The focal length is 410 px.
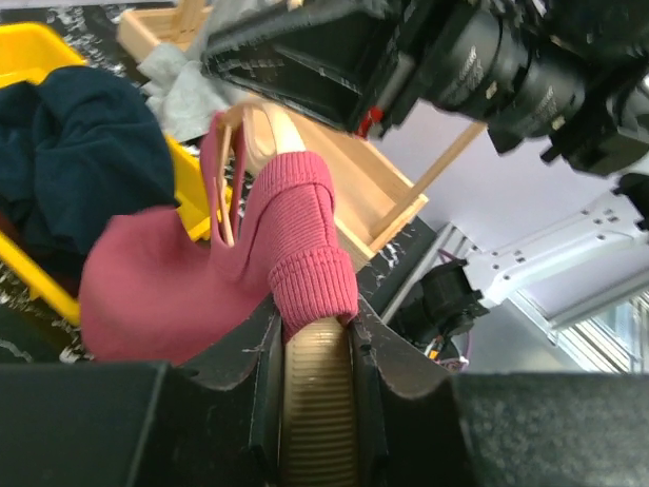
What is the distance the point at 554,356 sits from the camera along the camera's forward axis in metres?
0.777

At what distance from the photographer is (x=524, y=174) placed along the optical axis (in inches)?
29.40

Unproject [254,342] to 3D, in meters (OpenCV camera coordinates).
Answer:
(-0.016, 0.022, 0.092)

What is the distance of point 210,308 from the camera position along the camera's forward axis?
0.615ft

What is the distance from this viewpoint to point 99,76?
16.78 inches

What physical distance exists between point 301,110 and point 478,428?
0.199m

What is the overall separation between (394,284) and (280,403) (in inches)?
23.47

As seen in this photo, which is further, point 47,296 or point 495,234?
point 495,234

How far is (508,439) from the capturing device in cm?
3.3

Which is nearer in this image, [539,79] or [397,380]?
[397,380]

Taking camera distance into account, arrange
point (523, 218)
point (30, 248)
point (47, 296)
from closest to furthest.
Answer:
point (47, 296), point (30, 248), point (523, 218)

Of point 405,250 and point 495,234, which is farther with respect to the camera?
point 495,234

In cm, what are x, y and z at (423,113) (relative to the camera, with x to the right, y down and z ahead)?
(18.9, -25.0, 78.5)

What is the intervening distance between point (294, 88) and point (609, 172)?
0.702 feet

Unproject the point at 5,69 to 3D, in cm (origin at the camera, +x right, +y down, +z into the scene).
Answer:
(-42.3, -23.2, 54.3)

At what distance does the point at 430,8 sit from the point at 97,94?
0.372m

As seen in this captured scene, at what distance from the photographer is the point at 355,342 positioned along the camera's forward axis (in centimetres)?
10.2

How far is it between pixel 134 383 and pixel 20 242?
0.472 m

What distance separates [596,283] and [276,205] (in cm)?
82.1

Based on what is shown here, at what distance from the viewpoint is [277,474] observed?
0.311 feet

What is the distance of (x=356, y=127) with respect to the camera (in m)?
0.219

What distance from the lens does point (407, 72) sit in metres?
0.201

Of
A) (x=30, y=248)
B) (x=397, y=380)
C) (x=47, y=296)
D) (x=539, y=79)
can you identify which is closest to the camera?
(x=397, y=380)
